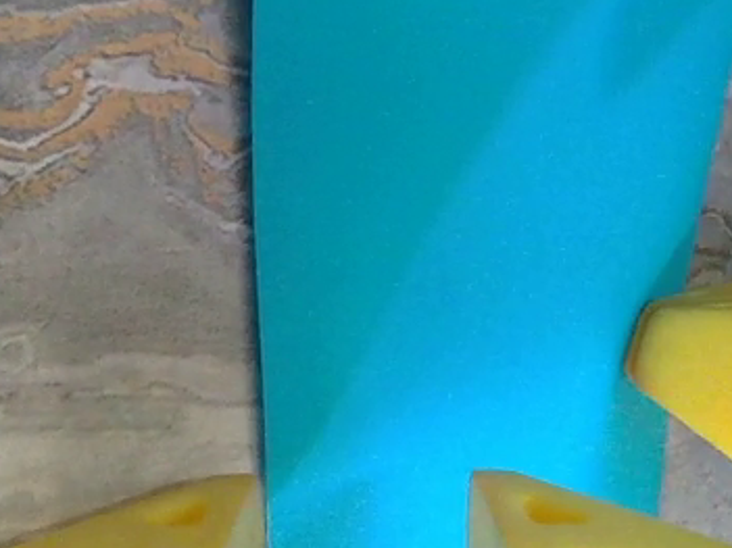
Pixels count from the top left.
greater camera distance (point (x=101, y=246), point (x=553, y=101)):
point (x=553, y=101)
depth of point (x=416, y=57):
9.6 cm
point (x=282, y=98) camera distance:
8.6 cm
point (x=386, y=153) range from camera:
9.8 cm
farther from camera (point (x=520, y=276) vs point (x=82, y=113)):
point (x=520, y=276)
